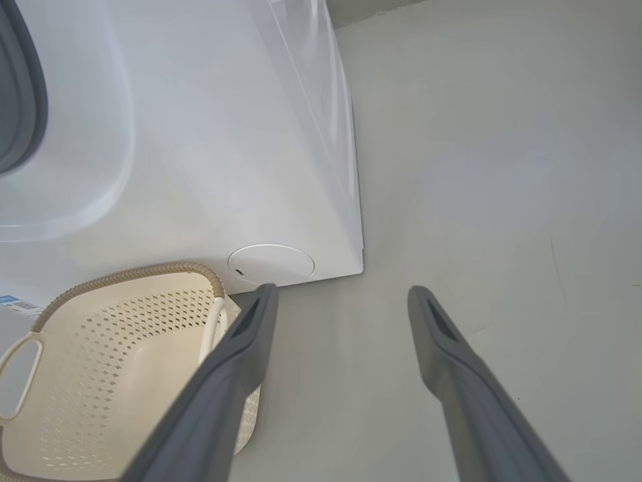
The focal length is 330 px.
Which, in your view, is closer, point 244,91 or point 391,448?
point 244,91

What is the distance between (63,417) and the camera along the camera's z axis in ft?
1.323

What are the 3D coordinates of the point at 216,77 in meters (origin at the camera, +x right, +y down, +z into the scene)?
(-0.065, -0.102, 0.205)

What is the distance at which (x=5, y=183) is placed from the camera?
12.03 inches

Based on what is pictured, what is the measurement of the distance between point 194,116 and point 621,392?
0.434 metres

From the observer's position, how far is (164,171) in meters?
0.270

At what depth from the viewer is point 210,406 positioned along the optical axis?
2.50 inches

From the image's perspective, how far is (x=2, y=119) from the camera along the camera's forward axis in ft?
0.811

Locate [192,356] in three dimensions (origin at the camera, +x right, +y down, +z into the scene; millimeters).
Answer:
(-181, 164, 466)

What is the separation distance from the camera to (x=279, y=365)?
408 millimetres

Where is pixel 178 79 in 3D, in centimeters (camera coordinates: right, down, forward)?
(-8.9, -10.2, 20.6)

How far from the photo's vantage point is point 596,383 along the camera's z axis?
29.2 cm

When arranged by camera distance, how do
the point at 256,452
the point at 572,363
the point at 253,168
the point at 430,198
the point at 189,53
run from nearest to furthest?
the point at 189,53, the point at 253,168, the point at 572,363, the point at 256,452, the point at 430,198

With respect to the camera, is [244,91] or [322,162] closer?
[244,91]

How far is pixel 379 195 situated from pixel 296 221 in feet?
0.704

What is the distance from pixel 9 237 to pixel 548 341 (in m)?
0.584

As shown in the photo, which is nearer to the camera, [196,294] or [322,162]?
[322,162]

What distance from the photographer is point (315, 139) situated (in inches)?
10.61

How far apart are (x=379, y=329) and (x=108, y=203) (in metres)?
0.316

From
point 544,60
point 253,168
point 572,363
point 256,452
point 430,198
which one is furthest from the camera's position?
point 544,60

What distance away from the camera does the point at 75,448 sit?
0.398 metres

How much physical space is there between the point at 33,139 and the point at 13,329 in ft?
1.895

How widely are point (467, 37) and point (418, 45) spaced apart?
100 millimetres
